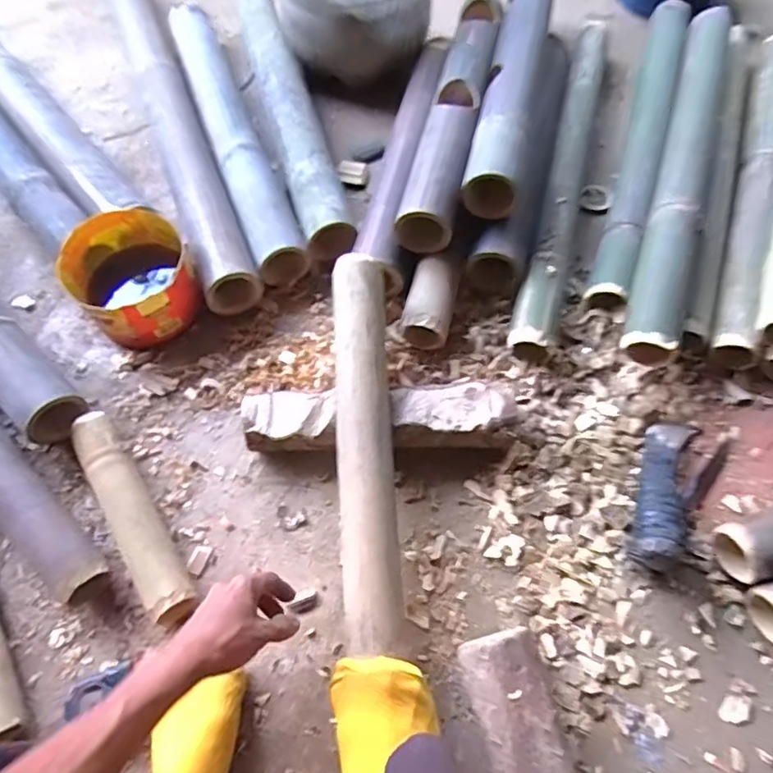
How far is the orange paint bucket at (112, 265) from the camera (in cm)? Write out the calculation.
Opposite edges: (86, 219), (186, 329)
True span ≈ 19.5 cm
Span in the image = √((186 - 86)² + (329 - 219)²) = 149 px
Focal length ≈ 590 px
Depth = focal length · true span / span in the image = 590 · 19.5 / 149 = 77.2 cm
